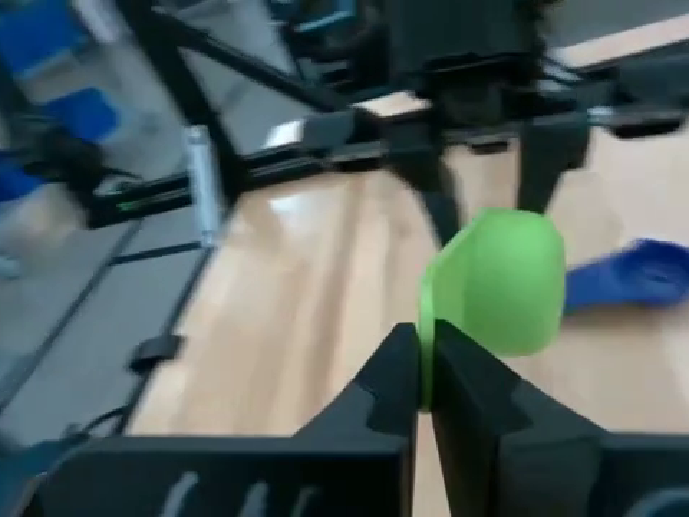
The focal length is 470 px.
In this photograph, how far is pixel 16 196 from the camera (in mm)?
3311

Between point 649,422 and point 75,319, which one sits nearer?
point 649,422

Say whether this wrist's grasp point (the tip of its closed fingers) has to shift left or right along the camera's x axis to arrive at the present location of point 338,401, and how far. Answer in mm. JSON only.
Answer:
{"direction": "left", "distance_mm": 18}

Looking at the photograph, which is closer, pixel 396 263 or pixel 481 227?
pixel 481 227

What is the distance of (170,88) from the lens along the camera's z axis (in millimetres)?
557

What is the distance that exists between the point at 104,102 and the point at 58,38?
49.5 centimetres

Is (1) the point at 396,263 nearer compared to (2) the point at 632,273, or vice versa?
(2) the point at 632,273

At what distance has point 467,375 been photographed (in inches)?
2.95

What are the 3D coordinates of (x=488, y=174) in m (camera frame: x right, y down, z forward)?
(0.151, -0.088, 0.477)

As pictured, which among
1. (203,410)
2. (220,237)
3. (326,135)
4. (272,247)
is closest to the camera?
(326,135)

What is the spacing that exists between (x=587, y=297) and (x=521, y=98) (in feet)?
0.547

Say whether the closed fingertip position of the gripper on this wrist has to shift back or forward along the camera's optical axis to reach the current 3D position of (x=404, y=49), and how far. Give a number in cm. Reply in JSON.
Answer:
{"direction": "forward", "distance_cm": 7.6}

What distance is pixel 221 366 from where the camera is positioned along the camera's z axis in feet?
1.367

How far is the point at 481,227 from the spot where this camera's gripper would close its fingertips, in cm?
4.9

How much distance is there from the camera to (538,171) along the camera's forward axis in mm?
202

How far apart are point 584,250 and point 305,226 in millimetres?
295

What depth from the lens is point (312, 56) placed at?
8.300ft

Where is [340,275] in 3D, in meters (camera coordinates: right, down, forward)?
(-0.003, 0.016, 0.448)

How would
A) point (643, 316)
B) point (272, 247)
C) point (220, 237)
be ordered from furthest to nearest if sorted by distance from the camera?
point (220, 237) > point (272, 247) > point (643, 316)

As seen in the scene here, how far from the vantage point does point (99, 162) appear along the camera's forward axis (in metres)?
0.692

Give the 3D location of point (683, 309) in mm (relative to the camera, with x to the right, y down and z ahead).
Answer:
(226, 34, 294)

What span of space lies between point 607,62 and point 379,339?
1.394 feet

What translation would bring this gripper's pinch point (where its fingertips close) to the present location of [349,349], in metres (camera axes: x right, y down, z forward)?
(-0.012, 0.055, 0.268)

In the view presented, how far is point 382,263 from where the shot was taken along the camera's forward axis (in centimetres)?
43.8

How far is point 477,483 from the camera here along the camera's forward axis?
0.066m

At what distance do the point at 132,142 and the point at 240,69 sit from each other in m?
3.501

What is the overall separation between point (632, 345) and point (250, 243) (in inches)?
15.77
